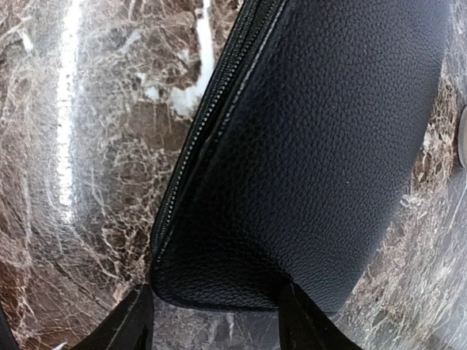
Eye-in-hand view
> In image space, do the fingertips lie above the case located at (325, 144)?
No.
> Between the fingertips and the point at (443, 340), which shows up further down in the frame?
The point at (443, 340) is further down in the frame.
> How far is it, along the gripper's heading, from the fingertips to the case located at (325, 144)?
Still 1.0 inches.
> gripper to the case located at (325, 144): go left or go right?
Right!
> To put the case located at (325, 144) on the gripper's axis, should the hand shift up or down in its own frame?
Move up.
